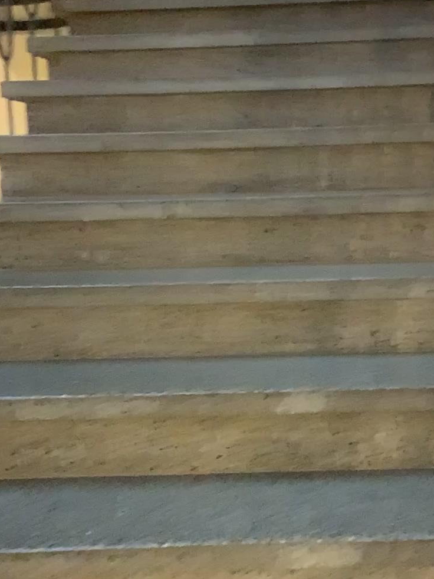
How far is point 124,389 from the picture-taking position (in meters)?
1.79

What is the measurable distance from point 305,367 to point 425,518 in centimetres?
47

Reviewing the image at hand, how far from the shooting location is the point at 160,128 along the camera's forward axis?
265 centimetres

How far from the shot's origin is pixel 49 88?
2880 mm

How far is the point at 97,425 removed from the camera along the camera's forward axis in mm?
1742

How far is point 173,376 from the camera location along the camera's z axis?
1845mm

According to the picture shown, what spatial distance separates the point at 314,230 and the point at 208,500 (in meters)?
0.94

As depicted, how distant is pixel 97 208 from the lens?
2.42 m

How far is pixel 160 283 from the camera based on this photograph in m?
2.06

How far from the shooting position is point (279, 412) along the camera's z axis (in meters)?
1.74

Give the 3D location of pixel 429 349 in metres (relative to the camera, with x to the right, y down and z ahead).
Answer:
(0.45, 0.13, 1.98)

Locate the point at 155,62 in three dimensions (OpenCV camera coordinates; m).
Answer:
(-0.20, -0.72, 3.05)

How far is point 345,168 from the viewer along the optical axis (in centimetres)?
250

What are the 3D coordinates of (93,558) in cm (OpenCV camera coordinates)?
(-19, 42, 145)
